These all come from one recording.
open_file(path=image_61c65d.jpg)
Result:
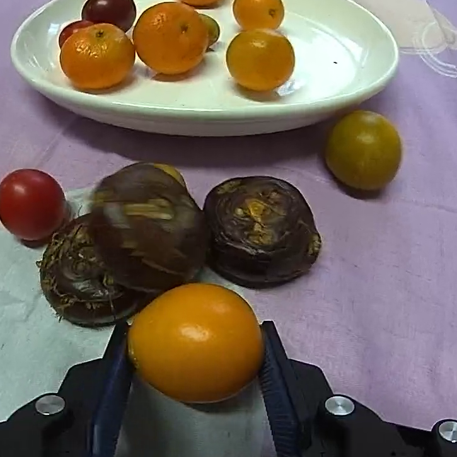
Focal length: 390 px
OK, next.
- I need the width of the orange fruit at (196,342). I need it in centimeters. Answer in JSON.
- {"result_cm": 3.8}
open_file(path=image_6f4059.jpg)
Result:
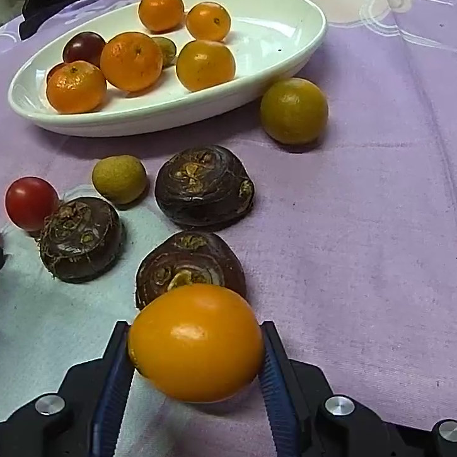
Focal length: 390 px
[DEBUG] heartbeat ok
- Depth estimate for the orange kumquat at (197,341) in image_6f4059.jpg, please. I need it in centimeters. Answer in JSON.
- {"result_cm": 10.0}
